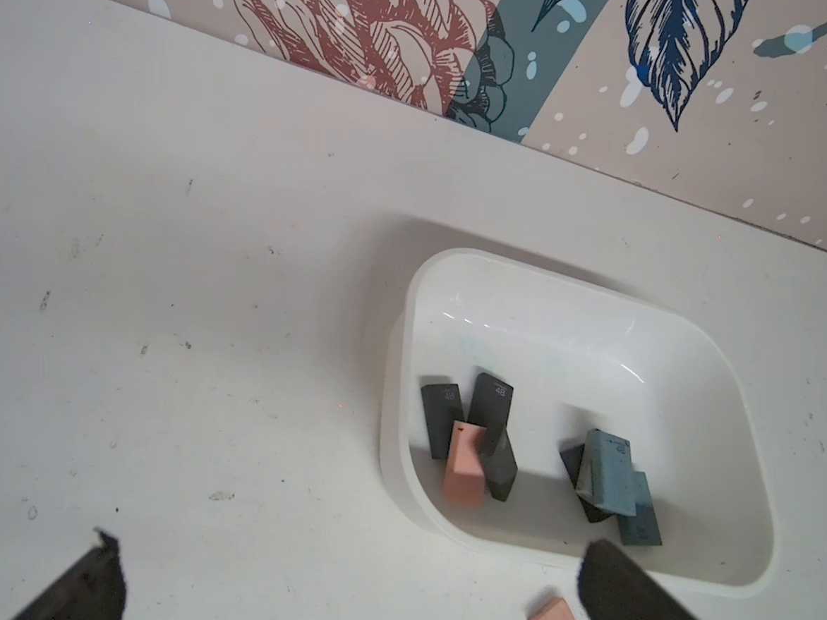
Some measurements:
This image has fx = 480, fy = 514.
> Looking at this image, is the black eraser at pixel (440, 393) placed to the right or the left of the blue eraser at pixel (638, 525)?
left
> Picture-wise, is the black eraser at pixel (440, 393) up or down from the blue eraser at pixel (638, 525)?
up
